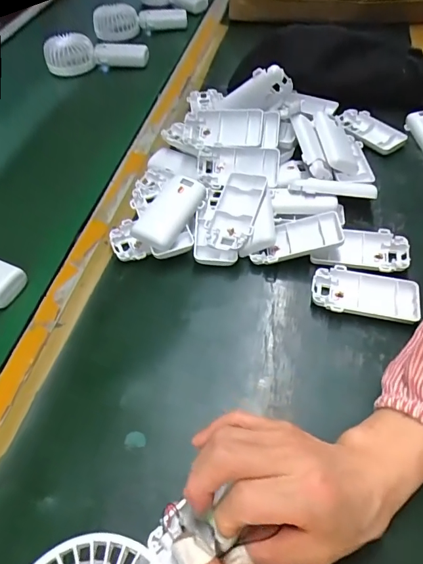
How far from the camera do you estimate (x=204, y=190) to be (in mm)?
449

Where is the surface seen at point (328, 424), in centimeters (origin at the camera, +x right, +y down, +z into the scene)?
(9.3, 11.3, 32.1)

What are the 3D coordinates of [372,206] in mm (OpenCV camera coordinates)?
(183, -86, 462)

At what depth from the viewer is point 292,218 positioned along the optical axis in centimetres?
44.7

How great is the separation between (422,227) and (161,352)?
31.8 centimetres

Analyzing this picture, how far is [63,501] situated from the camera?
0.30 metres

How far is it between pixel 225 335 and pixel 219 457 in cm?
16.2

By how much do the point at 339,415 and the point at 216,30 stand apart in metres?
0.82

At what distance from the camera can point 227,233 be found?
427 mm

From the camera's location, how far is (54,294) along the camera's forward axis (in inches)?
16.42

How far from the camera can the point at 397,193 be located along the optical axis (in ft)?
1.58

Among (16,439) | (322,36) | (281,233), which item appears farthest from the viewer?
(322,36)

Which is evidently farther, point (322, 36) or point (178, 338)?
point (322, 36)

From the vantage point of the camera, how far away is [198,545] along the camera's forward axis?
21.8cm

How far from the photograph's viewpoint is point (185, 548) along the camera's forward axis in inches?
8.64

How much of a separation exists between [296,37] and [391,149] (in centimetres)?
27.2

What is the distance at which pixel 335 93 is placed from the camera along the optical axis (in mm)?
665

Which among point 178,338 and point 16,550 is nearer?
point 16,550

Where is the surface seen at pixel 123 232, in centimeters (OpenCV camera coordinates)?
(-9.7, -5.4, 44.6)

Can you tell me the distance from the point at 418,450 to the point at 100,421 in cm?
23.1

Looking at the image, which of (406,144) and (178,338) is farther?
(406,144)

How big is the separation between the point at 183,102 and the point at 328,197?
1.040 ft

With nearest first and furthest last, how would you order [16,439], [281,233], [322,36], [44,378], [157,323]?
1. [16,439]
2. [44,378]
3. [157,323]
4. [281,233]
5. [322,36]
